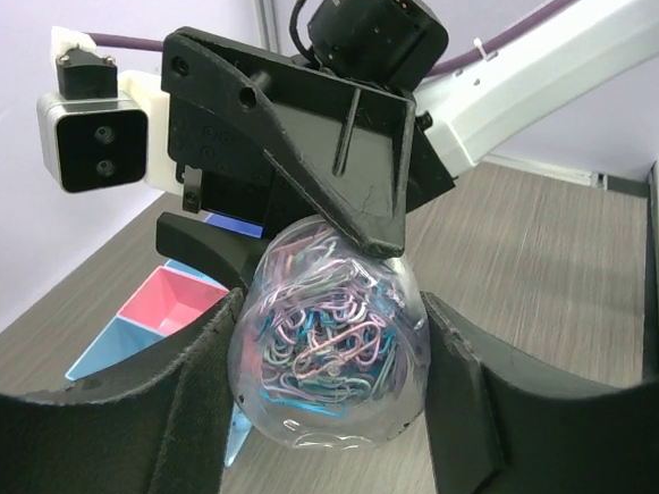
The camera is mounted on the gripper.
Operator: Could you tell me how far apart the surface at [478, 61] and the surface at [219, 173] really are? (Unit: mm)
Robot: approximately 179 mm
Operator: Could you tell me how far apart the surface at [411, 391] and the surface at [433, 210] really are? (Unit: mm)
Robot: approximately 570 mm
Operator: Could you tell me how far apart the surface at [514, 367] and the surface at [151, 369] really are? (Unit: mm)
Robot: approximately 69 mm
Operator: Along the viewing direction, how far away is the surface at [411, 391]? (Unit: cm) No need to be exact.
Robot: approximately 13 cm
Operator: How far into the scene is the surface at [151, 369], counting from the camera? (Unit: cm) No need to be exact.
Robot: approximately 8 cm
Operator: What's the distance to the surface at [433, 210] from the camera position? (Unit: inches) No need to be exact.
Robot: approximately 26 in
